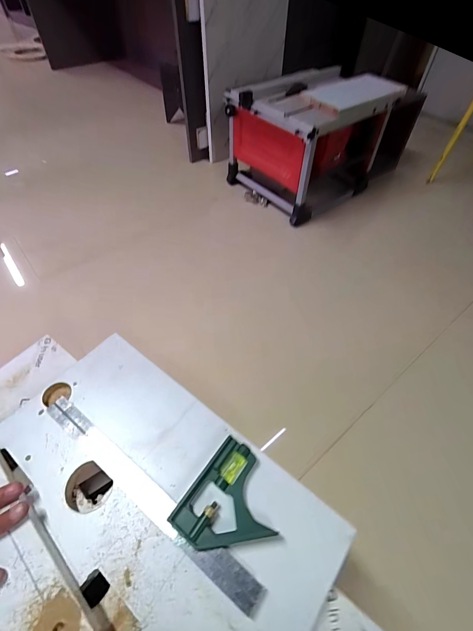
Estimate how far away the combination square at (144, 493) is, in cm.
34.7
